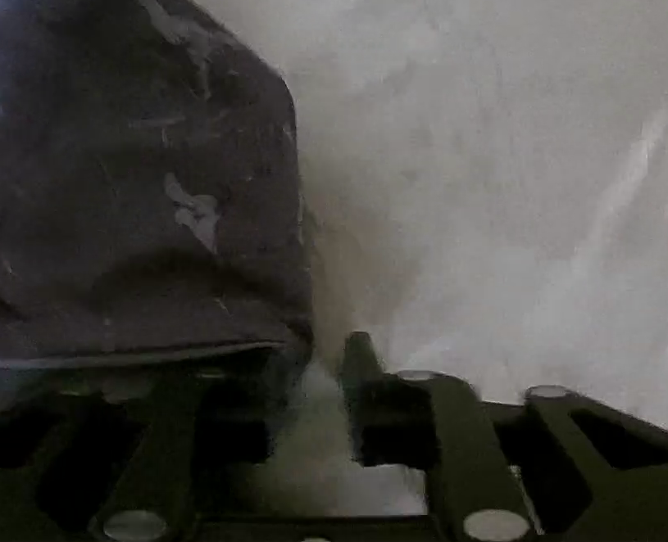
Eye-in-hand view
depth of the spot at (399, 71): 0.22 m.
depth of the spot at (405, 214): 0.18 m.
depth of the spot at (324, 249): 0.17 m.
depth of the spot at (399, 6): 0.25 m.
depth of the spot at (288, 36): 0.24 m.
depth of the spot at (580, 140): 0.20 m.
